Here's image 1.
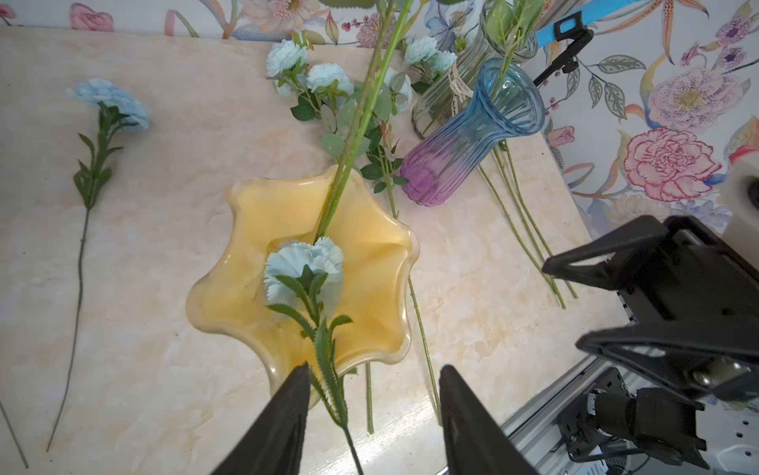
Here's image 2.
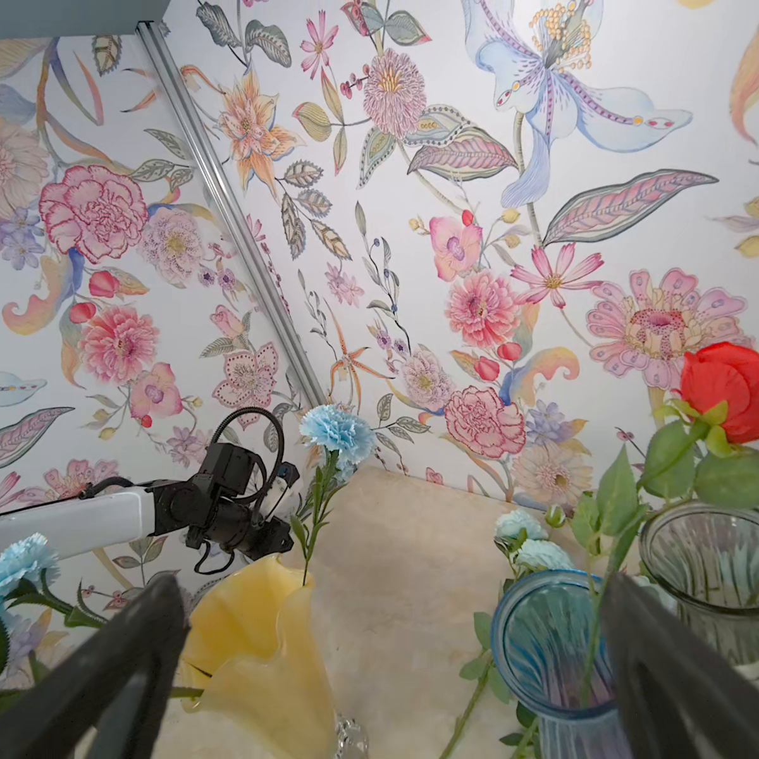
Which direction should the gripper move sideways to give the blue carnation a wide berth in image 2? right
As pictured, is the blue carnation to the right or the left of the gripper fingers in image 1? left
